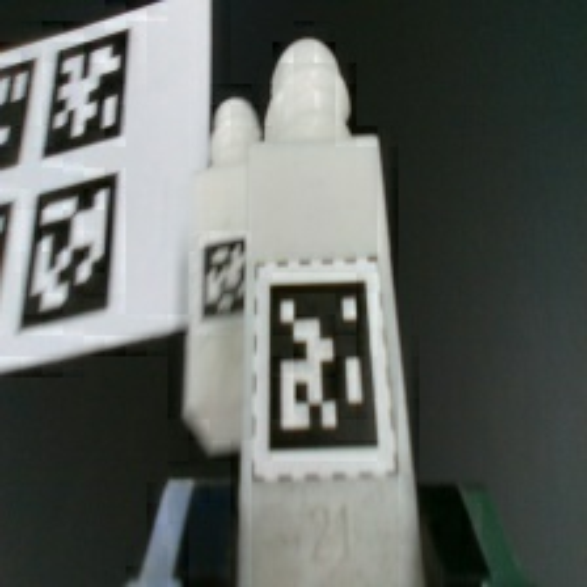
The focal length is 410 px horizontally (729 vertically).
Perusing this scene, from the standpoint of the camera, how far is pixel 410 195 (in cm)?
19.3

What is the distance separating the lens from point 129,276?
0.661 feet

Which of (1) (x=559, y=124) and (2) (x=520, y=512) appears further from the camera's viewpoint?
(1) (x=559, y=124)

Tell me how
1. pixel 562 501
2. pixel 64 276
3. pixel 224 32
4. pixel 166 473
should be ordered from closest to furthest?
pixel 562 501, pixel 166 473, pixel 64 276, pixel 224 32

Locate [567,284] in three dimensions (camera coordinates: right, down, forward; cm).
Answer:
(11.2, -0.1, 17.3)

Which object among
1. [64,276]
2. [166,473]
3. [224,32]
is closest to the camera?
[166,473]

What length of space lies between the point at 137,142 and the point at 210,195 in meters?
0.077

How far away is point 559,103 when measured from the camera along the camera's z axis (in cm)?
19.5

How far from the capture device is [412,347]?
0.572 feet

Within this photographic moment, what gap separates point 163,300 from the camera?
7.70 inches

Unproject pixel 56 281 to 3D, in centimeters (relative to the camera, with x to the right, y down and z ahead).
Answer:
(-12.0, -0.2, 20.6)

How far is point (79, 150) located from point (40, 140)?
2.7 centimetres

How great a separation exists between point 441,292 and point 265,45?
0.122m

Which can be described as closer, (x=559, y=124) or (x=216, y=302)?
(x=216, y=302)

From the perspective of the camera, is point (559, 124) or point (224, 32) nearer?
point (559, 124)

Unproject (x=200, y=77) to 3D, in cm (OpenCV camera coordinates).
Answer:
(-5.4, -6.6, 23.0)

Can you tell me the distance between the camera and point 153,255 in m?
0.203

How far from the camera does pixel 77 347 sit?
19.5 cm

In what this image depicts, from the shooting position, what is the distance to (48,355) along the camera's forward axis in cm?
19.6

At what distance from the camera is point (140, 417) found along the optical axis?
0.182 meters

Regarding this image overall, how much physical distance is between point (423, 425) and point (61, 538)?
0.152 metres

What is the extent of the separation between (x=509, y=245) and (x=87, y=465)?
0.625 feet

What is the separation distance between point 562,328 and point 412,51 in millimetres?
103
